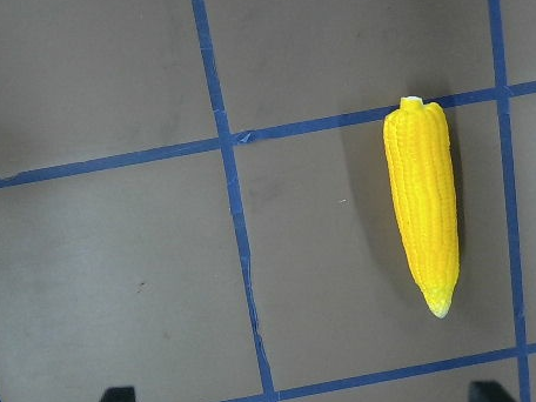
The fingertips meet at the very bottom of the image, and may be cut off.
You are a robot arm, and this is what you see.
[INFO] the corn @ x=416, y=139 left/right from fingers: right: 11 centimeters
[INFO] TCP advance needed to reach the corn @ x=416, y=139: 27 centimeters
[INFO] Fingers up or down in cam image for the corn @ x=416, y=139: up
